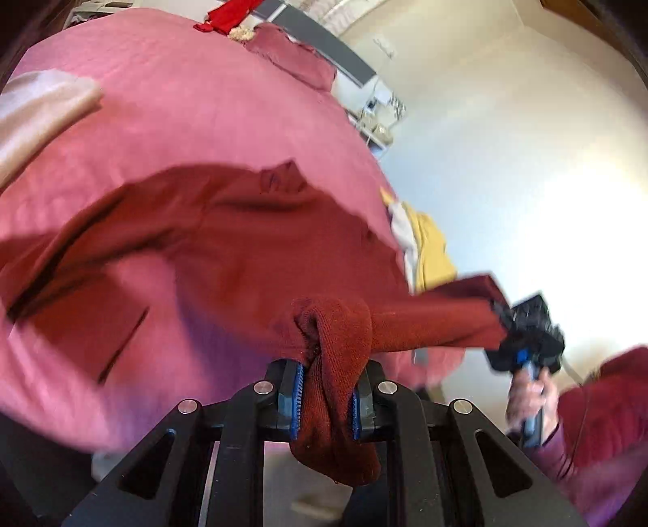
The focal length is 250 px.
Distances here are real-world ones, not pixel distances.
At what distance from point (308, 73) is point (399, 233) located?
1.34 metres

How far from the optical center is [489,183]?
133.3 cm

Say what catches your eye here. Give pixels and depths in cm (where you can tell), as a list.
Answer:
- dark red garment (227, 243)
- pink bed (182, 121): 37.3 cm

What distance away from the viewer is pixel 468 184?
57.24 inches

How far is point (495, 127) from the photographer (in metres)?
1.26

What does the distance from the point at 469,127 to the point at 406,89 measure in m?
0.70

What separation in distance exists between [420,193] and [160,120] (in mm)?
1791

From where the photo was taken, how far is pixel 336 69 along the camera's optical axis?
1.44 meters

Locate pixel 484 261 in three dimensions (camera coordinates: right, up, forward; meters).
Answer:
(1.042, 0.063, 1.370)

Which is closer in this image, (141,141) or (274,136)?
(141,141)

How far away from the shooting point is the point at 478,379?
1.26 m

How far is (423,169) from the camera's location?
173.4 cm

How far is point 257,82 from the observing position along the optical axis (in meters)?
0.74

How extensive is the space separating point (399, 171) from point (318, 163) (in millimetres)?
1474

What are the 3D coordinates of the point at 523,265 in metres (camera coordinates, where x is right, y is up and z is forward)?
(1.226, 0.038, 1.172)

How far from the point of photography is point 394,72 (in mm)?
1547

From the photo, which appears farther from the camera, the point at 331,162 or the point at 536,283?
the point at 536,283

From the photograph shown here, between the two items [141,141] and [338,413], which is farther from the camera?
[141,141]
